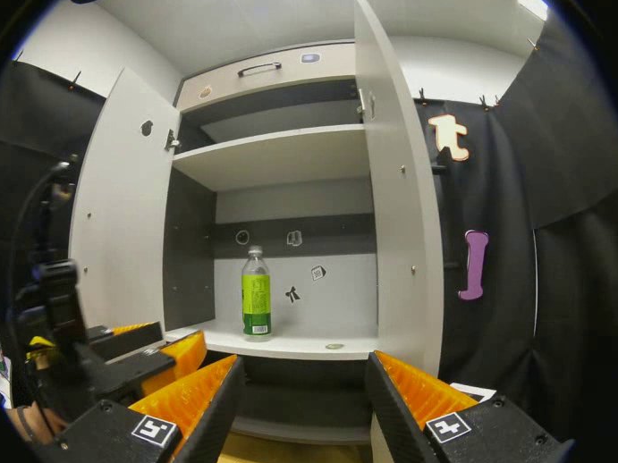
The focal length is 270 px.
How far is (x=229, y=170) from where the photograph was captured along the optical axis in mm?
724

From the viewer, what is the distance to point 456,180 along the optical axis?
0.91 m

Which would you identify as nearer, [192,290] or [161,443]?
[161,443]

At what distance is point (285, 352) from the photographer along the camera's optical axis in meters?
0.46

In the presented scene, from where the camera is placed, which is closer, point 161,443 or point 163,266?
point 161,443

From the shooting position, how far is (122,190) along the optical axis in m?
0.48

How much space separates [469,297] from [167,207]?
1024mm

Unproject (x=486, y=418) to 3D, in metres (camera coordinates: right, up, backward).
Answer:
(0.069, -0.074, -0.055)

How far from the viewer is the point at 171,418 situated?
7.3 centimetres

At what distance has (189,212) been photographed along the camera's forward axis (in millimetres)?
733

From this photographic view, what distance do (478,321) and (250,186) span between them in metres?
0.98

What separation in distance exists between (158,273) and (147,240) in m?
0.10

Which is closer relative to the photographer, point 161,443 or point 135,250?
point 161,443

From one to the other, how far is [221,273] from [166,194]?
1.139 feet

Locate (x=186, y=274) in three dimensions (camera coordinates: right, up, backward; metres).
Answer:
(-0.340, -0.129, -0.690)

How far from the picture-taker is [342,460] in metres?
0.35

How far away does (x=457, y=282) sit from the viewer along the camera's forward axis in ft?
2.80

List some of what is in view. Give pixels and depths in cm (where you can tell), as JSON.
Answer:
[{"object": "bottle", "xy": [257, 292], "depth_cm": 59.1}, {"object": "white card", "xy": [471, 391]}]
